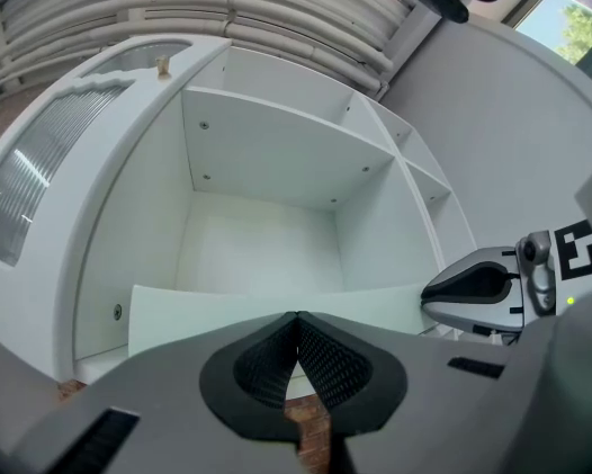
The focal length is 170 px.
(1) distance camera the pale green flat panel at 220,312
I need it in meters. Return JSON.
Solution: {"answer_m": 0.111}
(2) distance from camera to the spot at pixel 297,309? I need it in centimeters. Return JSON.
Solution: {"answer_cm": 12.7}
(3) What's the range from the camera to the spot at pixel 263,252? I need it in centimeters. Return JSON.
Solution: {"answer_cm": 37.8}
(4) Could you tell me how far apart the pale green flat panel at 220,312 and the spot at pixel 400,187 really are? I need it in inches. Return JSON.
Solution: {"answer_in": 13.4}
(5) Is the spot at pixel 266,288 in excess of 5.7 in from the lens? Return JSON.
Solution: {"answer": true}
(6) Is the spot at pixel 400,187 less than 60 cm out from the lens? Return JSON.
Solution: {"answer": true}
